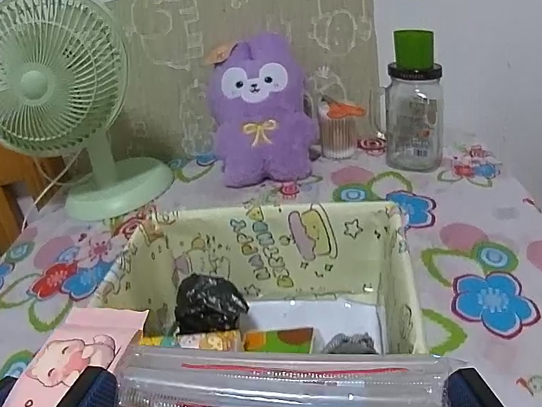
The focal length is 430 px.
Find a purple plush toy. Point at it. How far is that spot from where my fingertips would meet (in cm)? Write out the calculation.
Where the fingertips would meet: at (283, 372), depth ≈ 12.9 cm
Purple plush toy: at (266, 132), depth ≈ 53.8 cm
Ahead = object depth - fingertip depth = 53.8 - 12.9 = 40.9 cm
Right of the fingertips ≈ -1.9 cm
Down from the fingertips ≈ -19.1 cm
Straight-line distance = √(ahead² + right² + down²) = √(40.9² + (-1.9)² + (-19.1)²) = 45.2 cm
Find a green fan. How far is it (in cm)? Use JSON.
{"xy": [47, 53], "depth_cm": 38.8}
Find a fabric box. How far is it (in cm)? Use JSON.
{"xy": [281, 249], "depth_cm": 32.8}
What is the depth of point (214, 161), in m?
0.66
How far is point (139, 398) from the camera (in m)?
0.11
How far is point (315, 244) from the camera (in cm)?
32.1
